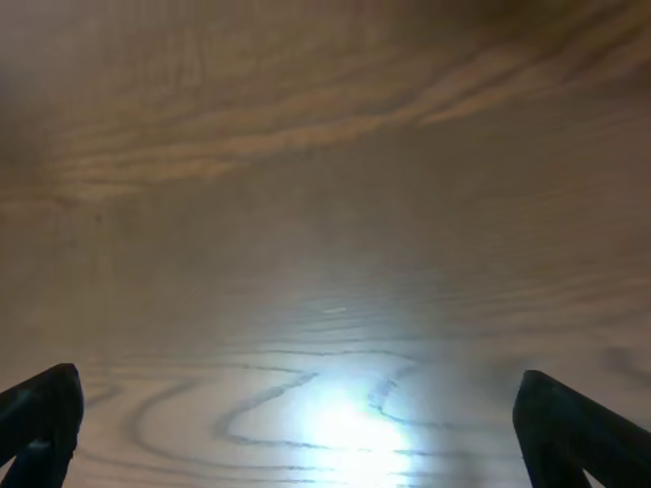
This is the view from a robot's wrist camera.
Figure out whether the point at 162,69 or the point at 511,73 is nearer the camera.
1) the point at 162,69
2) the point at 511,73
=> 2
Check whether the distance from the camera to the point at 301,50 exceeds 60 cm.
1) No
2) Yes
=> 1
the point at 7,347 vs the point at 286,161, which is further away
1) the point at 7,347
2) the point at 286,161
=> 1
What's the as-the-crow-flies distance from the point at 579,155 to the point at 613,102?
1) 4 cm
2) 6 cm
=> 1
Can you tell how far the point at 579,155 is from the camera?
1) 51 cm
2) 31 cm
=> 2
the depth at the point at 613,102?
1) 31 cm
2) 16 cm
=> 1
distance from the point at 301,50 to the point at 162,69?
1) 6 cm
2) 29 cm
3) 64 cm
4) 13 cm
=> 4
